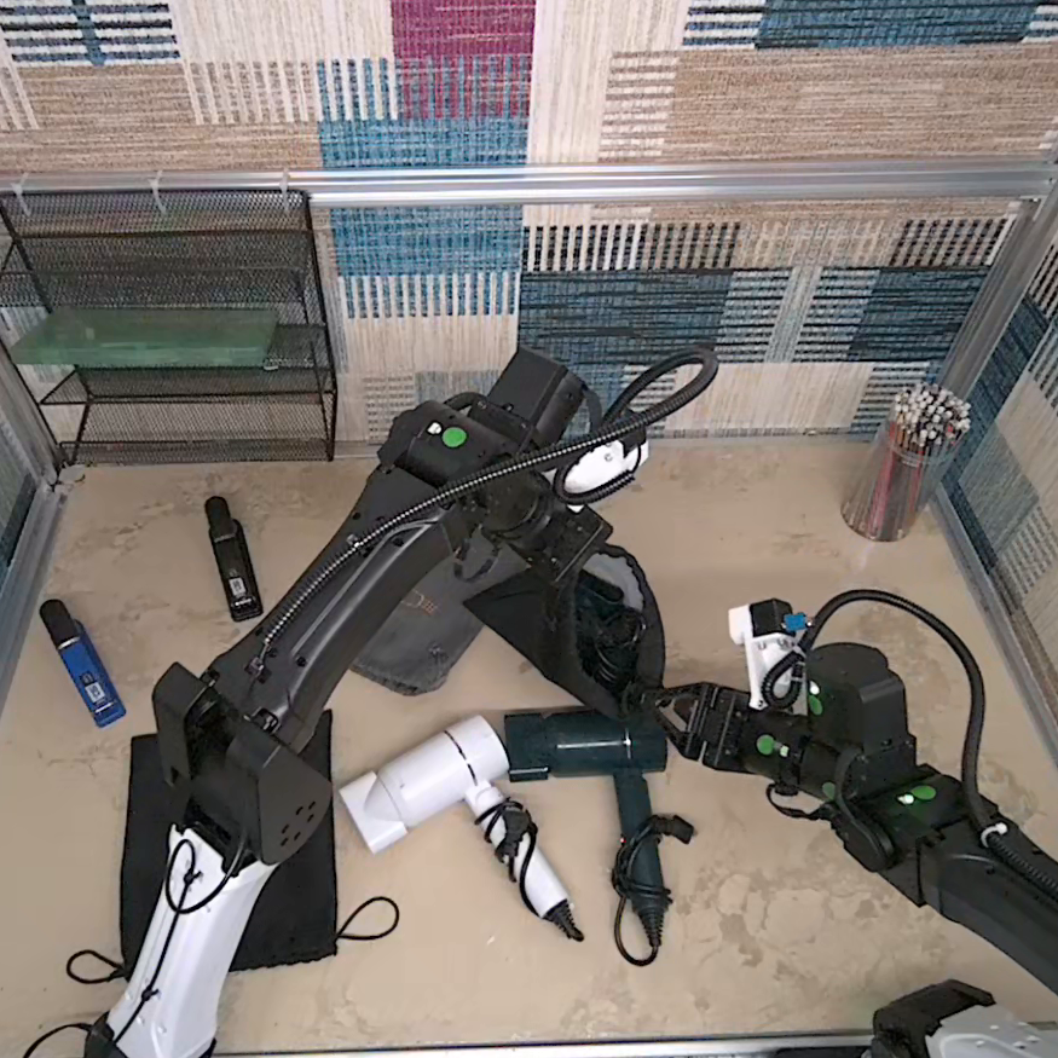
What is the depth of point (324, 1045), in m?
0.787
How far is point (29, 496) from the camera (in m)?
1.246
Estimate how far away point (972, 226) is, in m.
1.035
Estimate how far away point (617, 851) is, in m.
0.863
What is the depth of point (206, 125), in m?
0.918
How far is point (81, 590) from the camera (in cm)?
109.9
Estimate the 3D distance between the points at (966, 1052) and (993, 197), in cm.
85.3
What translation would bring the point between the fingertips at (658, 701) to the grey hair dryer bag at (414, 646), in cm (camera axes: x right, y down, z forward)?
-23.3, -2.9, 18.4
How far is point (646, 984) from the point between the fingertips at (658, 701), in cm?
24.8
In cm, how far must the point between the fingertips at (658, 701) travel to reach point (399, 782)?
25.6
